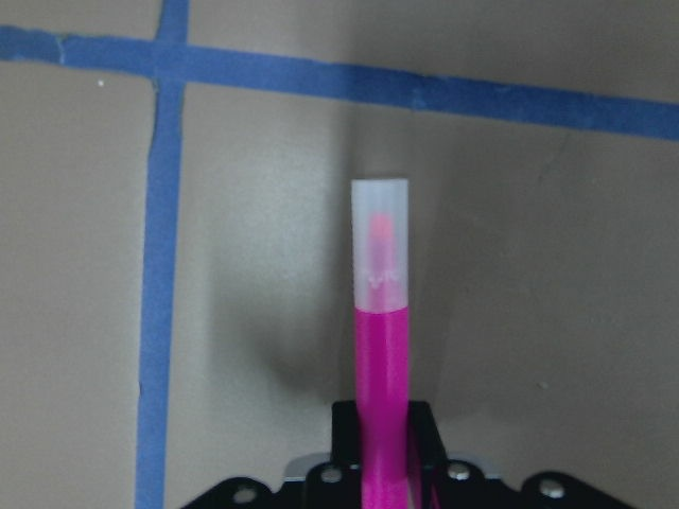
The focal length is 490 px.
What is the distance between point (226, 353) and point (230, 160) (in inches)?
2.47

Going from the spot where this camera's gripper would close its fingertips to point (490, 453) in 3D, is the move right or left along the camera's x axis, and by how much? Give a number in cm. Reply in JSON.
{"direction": "right", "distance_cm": 3.7}

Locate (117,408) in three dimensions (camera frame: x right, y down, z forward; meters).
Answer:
(-0.078, 0.053, 0.168)

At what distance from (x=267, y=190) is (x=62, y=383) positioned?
0.322ft

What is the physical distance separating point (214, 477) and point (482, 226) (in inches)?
4.90

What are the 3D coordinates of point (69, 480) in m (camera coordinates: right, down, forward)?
(-0.098, 0.081, 0.174)

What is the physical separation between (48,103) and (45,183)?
2.5 cm

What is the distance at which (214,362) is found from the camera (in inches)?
6.41

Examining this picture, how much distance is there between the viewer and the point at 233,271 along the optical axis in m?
0.156

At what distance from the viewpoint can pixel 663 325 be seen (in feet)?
0.503

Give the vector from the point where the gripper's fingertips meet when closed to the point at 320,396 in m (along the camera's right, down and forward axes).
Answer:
(-0.020, -0.011, 0.003)

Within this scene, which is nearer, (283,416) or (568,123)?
(568,123)

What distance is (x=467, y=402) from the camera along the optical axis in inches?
6.32

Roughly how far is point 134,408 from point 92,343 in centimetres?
2.6

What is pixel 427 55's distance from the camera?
0.465 ft

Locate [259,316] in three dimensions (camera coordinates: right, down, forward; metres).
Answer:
(-0.027, 0.020, 0.159)

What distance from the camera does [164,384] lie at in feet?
0.542

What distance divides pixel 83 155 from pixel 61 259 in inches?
1.37

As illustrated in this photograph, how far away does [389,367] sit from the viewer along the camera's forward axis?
0.464 feet

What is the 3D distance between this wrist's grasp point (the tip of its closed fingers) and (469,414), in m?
0.030

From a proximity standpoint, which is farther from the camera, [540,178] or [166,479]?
[166,479]

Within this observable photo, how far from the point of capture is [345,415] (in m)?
0.147

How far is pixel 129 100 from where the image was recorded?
0.148 meters

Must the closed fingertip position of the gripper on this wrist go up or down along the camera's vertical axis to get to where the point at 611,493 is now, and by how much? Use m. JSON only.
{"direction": "down", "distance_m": 0.023}

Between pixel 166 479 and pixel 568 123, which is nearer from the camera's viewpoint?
pixel 568 123
